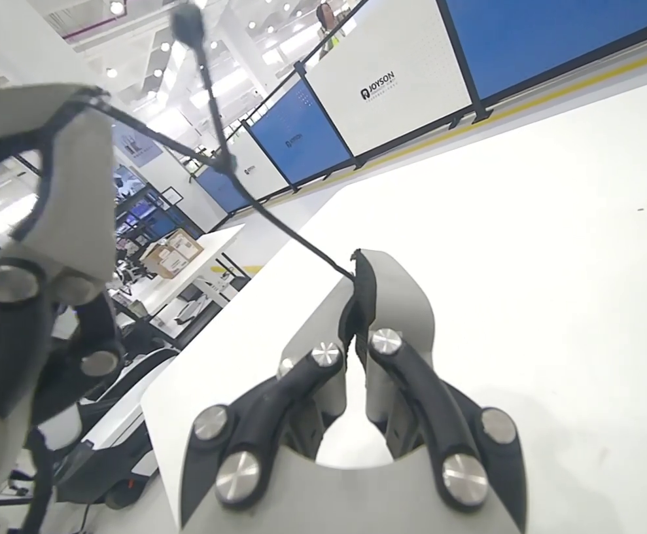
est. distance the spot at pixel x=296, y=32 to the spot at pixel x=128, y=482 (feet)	21.9
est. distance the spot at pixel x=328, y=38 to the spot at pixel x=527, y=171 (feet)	8.7
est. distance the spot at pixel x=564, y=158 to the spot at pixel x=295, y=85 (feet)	10.0
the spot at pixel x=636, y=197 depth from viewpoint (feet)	0.6
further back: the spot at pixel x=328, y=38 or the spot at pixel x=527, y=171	spot at pixel x=328, y=38
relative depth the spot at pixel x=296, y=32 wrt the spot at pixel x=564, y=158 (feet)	17.3
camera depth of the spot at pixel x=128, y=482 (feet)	4.9
